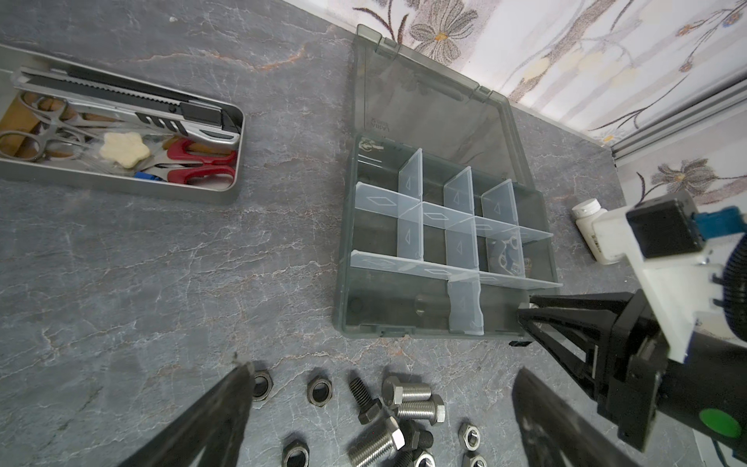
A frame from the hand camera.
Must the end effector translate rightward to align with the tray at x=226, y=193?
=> No
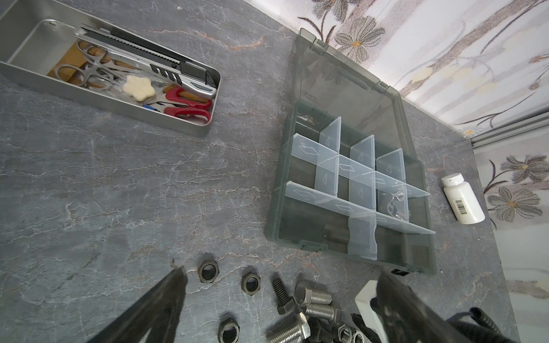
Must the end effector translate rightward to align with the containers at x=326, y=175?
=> Yes
